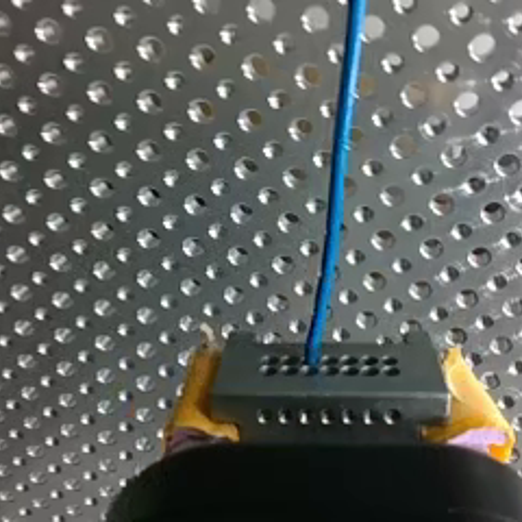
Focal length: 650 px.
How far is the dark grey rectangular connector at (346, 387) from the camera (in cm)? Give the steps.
True span ≈ 4.1 cm
Opposite edges: (214, 387), (446, 387)
Span in pixels = 446 − 214 = 232 px
Distance from the camera = focal length × true span ÷ span in pixels = 650 × 4.1 ÷ 232 = 11.5 cm
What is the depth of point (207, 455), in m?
0.08
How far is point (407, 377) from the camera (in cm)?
11.7
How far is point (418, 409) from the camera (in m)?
0.11
